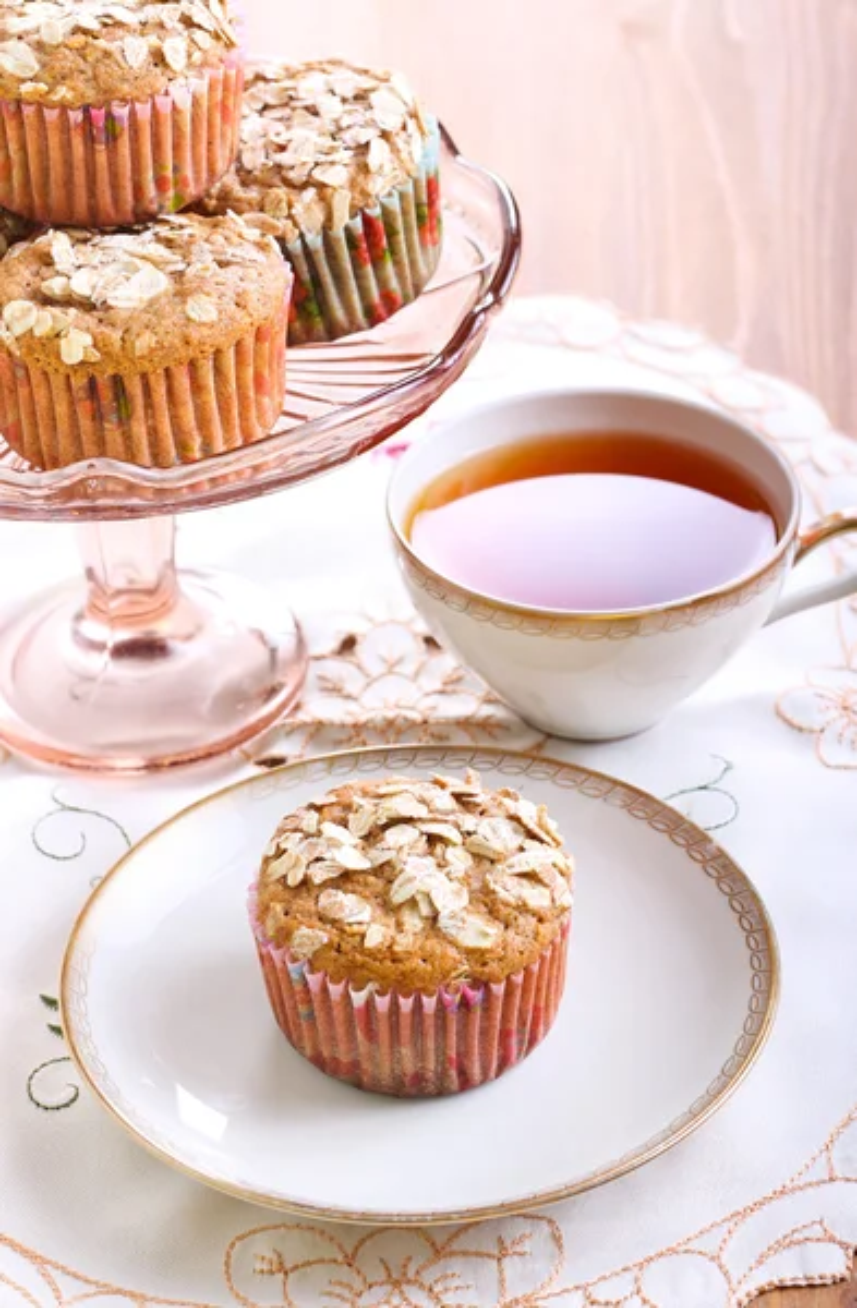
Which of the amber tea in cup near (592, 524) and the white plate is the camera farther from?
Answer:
The amber tea in cup
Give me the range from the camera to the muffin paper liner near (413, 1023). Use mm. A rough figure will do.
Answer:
603 mm
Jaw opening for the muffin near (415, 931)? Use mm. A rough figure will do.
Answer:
71 mm
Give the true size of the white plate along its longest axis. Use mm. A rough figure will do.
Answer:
154 mm
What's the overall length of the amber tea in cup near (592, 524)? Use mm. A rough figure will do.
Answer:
94 mm
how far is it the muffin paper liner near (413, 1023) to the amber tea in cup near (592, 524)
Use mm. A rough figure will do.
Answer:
185 mm
